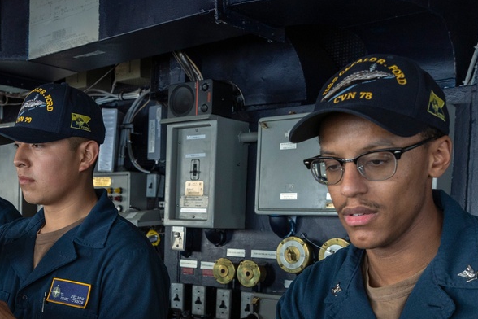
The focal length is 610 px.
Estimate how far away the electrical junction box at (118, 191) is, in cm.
366.0
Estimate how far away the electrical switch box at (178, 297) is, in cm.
345.5
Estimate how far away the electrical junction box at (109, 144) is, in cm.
373.6
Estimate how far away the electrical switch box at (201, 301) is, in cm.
335.4
